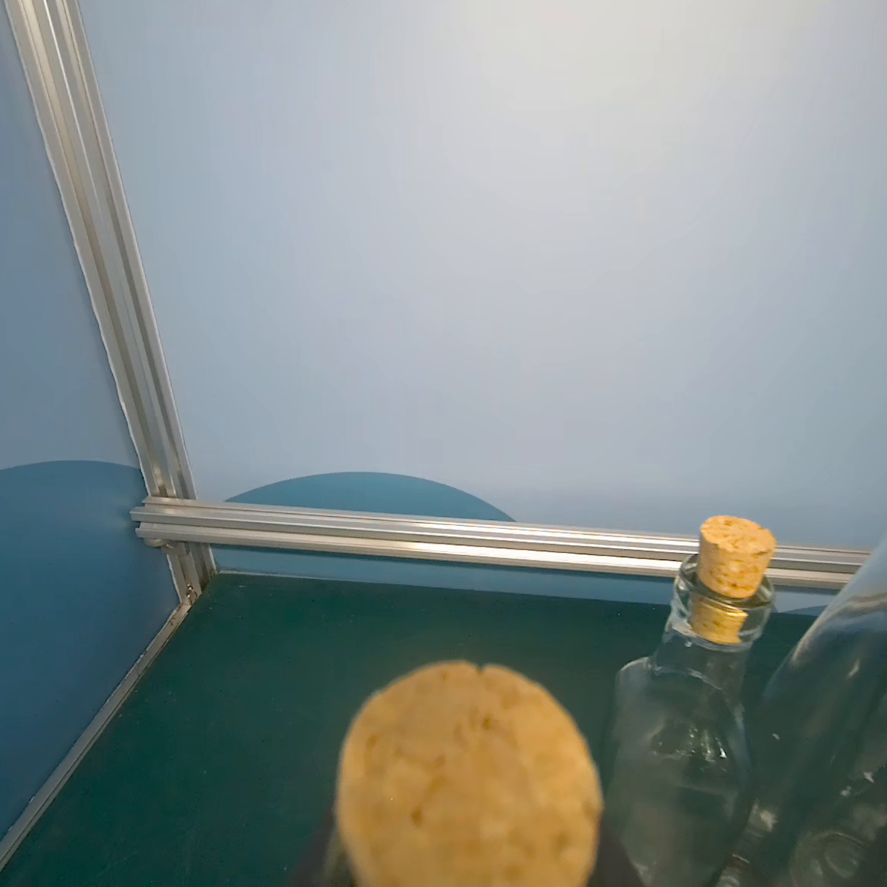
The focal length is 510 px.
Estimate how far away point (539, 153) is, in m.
0.39
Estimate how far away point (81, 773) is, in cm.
36.9
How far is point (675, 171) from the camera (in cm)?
38.5
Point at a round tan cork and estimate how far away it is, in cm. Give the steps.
Location: (736, 544)
Edges: (719, 594), (744, 519)
Apparent size = sqrt((744 - 719)**2 + (594 - 519)**2) = 79 px
Physical size ~ 2.5 cm
Distance = focal length * physical size / apparent size = 510 * 2.5 / 79 = 16.1 cm
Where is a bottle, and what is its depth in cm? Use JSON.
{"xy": [848, 718], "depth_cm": 20.0}
